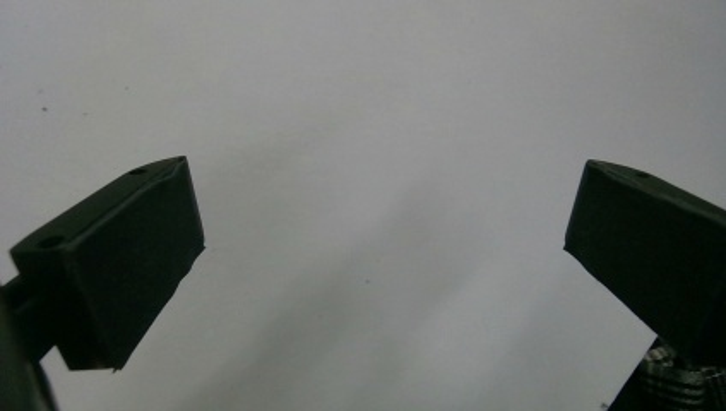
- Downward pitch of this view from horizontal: 62 degrees
